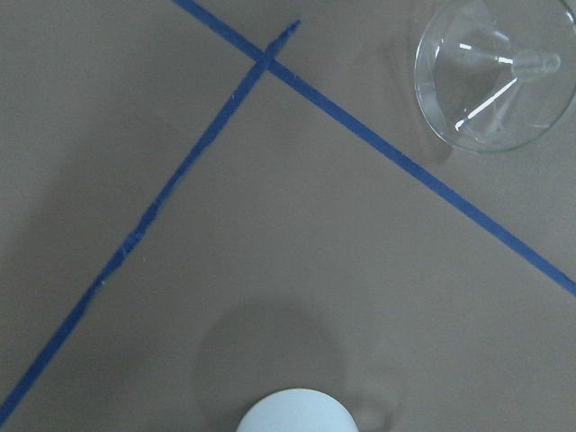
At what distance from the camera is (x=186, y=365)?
1.057ft

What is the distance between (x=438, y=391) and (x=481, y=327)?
0.063 m

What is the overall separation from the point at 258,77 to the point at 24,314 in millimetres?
251

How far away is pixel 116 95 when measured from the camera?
0.311 metres

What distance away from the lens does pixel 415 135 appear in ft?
1.071

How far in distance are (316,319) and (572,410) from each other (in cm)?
22.9

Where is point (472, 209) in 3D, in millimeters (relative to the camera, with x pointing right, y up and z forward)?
(146, 7, 332)

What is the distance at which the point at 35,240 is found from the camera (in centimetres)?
31.2

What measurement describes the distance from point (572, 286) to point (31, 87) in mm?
451

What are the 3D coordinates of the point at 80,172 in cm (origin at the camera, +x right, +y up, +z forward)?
(-15.5, 3.4, 31.2)

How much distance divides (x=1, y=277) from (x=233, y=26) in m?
0.256

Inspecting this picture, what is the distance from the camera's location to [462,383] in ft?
1.105

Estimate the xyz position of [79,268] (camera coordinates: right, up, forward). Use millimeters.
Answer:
(-157, -38, 314)

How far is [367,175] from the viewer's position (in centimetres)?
32.5

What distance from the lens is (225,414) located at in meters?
0.326

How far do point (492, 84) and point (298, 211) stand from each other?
0.183 m

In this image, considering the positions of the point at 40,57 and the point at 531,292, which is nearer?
the point at 40,57

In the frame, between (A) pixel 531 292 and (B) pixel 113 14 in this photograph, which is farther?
(A) pixel 531 292

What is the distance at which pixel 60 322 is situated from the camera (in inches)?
12.39

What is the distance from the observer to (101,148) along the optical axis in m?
0.312
